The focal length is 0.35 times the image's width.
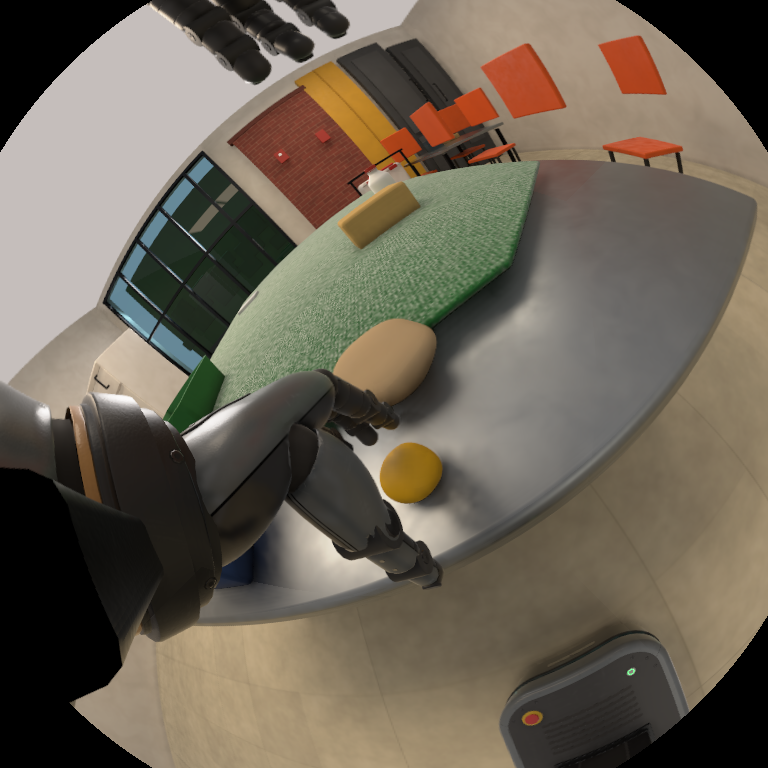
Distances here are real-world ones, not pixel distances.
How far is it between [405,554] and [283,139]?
16.545 feet

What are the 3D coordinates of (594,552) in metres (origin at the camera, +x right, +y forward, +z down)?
(0.632, 0.522, 0.506)

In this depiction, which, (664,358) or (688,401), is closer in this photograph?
(664,358)

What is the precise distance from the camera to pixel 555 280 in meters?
0.254

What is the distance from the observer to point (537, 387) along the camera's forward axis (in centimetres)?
20.4

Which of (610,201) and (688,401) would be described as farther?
(688,401)

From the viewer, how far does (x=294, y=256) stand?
2.002m

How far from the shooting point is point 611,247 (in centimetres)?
22.0

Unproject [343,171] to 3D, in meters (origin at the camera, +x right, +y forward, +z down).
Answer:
(-0.658, 3.412, -3.453)

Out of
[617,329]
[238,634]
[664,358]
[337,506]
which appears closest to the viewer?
[337,506]

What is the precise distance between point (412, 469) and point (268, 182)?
4984mm

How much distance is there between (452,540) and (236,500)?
0.567 ft

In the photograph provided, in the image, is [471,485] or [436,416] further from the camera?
[436,416]

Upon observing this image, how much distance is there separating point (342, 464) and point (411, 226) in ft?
2.068

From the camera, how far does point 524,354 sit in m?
0.231

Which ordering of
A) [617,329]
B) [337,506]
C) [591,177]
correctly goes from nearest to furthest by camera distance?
[337,506] → [617,329] → [591,177]

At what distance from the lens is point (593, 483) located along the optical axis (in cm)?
65.0

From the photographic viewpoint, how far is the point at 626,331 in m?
0.169

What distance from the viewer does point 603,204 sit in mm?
264

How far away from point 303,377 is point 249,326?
1.208 m

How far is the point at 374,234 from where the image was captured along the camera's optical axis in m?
0.672

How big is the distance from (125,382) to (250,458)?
3.431m

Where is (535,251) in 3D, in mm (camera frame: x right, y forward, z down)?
(210, 303, -184)
